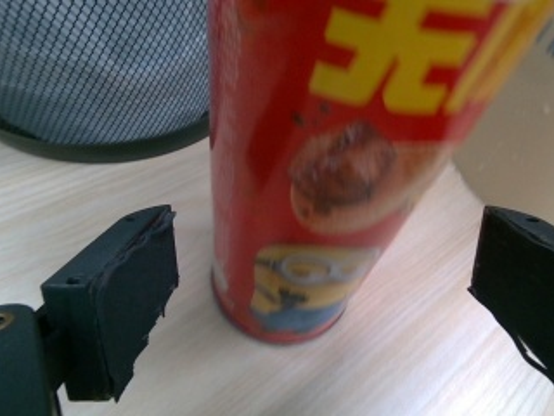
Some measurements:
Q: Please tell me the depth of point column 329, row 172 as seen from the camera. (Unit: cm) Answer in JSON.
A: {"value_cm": 8.0}
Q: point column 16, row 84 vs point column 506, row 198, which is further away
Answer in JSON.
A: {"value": "point column 506, row 198"}
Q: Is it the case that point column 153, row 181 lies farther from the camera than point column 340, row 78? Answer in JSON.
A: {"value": true}
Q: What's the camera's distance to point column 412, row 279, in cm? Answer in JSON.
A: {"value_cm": 19.5}
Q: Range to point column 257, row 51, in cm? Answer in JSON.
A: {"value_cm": 6.8}
